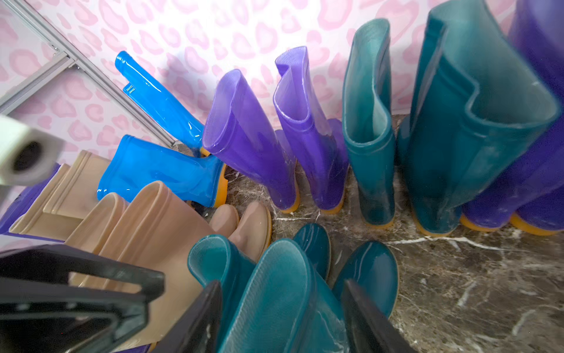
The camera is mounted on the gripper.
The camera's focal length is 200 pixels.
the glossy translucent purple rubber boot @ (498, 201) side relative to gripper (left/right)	right
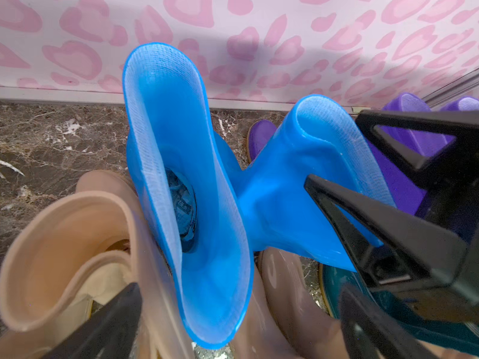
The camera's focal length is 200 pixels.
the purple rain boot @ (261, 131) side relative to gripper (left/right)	right
